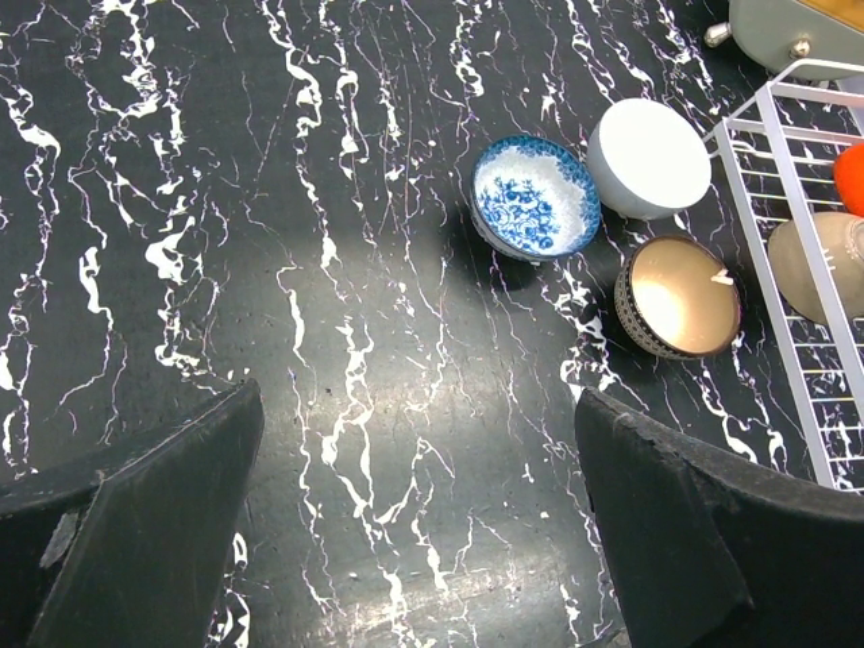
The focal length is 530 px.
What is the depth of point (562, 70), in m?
0.58
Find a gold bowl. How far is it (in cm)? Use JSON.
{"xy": [677, 297], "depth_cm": 48.5}
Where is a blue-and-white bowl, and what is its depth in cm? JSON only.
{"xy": [535, 203], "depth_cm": 49.3}
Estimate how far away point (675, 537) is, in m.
0.09
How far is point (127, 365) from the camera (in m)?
0.37
